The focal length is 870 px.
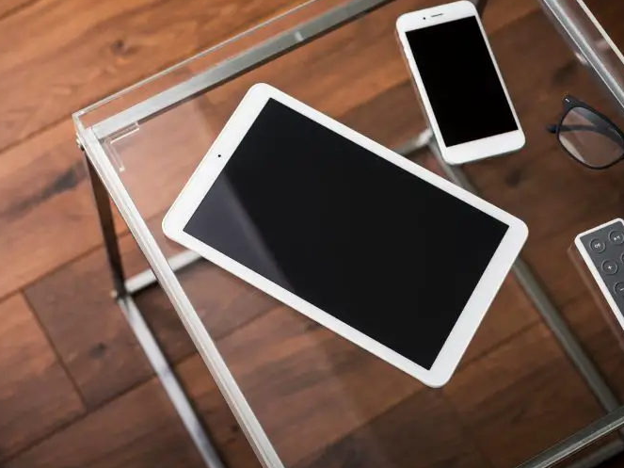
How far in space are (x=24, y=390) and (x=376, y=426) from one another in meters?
0.52

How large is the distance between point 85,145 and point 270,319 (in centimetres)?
25

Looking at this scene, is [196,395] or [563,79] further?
[196,395]

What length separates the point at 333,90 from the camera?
0.87m

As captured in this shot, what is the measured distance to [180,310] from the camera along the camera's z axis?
81cm

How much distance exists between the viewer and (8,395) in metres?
1.12

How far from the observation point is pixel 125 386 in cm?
115

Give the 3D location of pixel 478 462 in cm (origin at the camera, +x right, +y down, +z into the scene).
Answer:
(16, 22, 85)

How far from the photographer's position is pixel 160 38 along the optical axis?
1256mm

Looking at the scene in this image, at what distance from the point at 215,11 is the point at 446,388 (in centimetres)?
70

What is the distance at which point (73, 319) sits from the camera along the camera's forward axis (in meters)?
1.15

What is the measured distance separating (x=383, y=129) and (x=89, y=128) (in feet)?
0.98

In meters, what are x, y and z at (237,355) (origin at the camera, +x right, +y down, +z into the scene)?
(-0.07, 0.12, 0.83)

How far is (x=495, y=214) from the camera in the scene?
89 centimetres

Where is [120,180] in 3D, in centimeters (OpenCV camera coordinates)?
(-19, -5, 83)

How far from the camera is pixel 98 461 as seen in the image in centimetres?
112

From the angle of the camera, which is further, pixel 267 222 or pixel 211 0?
pixel 211 0

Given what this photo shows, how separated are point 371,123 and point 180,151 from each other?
0.66ft

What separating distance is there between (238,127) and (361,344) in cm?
24

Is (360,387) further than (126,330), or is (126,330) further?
(126,330)

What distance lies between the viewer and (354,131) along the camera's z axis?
35.0 inches
